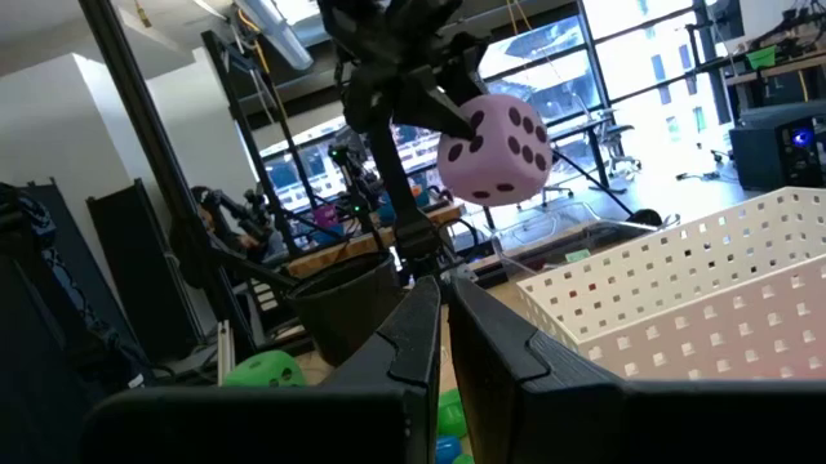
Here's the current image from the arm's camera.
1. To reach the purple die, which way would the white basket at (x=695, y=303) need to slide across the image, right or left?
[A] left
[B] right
[A] left
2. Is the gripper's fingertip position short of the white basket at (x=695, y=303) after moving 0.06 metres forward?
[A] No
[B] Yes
[B] Yes
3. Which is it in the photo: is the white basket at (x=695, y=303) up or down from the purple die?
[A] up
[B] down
[B] down
